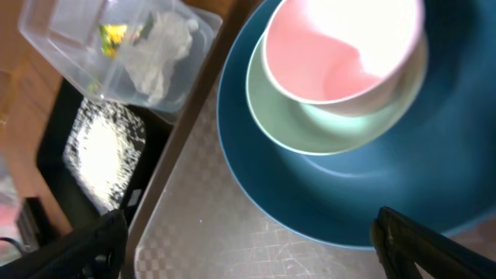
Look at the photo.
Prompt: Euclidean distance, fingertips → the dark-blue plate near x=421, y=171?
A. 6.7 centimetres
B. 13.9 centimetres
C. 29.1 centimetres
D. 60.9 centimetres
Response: B

